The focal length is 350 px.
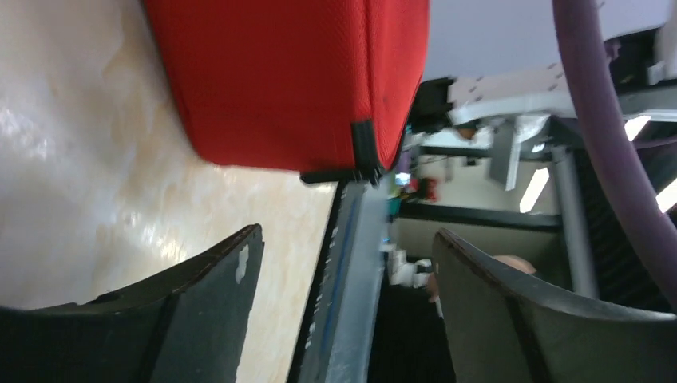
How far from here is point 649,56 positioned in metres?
0.44

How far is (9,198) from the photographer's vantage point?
9.8 centimetres

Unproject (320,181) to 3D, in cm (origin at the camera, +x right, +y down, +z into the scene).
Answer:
(-1.1, -0.5, 16.3)

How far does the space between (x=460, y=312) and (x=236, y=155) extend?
12.1cm

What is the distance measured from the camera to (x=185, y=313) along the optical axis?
0.08 metres

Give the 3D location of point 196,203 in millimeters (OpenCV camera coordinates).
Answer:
(-77, 6, 179)

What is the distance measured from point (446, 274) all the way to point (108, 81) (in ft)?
0.48

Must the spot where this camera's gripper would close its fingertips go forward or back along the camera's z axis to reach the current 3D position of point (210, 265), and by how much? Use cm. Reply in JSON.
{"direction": "back", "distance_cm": 5.0}

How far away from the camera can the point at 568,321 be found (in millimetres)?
61

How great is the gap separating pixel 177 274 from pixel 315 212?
0.952 ft

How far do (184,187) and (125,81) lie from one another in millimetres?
56

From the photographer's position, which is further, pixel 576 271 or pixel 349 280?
pixel 576 271

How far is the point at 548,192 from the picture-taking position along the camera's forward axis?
15.297 feet

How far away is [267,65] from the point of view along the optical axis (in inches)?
5.17

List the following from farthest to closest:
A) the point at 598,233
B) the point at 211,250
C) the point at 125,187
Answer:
the point at 598,233 > the point at 125,187 > the point at 211,250

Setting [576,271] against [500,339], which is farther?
[576,271]

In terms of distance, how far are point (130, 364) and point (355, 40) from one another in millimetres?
112

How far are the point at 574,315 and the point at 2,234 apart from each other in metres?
0.14

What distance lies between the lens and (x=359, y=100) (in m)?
0.13

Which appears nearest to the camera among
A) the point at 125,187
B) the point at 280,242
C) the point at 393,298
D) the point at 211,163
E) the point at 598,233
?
the point at 125,187

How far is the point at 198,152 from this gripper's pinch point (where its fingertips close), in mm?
86

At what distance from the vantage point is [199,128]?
0.16m

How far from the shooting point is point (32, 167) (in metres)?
0.10

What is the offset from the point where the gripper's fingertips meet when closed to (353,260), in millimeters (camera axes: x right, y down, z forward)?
(15, 97, 431)

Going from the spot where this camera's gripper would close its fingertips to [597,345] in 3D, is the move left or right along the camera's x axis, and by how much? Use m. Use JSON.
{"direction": "right", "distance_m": 0.040}

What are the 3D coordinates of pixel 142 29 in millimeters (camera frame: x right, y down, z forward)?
(-81, -65, 137)

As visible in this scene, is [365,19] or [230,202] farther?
[230,202]
